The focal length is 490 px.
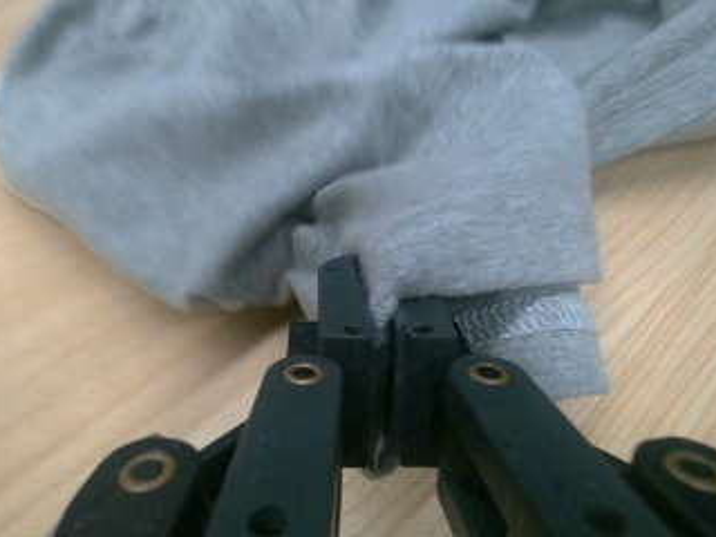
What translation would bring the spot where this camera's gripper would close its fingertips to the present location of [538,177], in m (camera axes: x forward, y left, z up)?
(0.011, -0.044, 0.030)

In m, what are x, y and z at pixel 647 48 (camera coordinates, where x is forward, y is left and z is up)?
(0.179, -0.102, 0.078)

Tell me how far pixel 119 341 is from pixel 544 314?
129 mm

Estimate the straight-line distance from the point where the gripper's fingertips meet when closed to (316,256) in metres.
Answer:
0.043

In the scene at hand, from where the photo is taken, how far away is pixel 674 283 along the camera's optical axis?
0.165 meters

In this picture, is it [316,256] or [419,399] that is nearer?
[419,399]

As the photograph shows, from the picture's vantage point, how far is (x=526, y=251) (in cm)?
10.7

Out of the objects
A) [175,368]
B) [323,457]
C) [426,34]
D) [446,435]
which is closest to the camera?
[323,457]

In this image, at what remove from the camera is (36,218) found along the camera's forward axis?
185 mm

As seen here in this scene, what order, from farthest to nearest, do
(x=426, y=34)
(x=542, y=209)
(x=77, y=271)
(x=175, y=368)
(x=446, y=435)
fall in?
(x=426, y=34) > (x=77, y=271) > (x=175, y=368) > (x=542, y=209) > (x=446, y=435)

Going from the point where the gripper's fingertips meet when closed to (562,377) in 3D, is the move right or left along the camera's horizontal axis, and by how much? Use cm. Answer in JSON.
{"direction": "right", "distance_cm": 4.1}

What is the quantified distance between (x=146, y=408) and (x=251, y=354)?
3.5 cm

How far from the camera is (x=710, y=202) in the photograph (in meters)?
0.184

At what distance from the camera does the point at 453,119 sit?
166 mm

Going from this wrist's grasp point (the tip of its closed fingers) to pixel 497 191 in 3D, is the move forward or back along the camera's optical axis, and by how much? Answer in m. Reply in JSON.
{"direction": "forward", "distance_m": 0.023}

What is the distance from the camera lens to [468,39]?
0.654 feet

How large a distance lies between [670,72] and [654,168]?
35mm

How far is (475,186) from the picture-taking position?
13.9cm

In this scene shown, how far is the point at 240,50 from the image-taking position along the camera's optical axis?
0.626 feet

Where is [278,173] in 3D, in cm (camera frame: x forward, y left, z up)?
(16.3, 2.7, 3.2)

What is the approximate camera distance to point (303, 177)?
16.2cm

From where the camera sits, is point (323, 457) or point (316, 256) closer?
point (323, 457)

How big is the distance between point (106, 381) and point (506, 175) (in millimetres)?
136

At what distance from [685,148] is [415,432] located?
0.597ft

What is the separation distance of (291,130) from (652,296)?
131 mm

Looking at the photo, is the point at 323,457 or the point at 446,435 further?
the point at 446,435

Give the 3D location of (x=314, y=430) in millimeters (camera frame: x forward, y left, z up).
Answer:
(61, 6, -20)
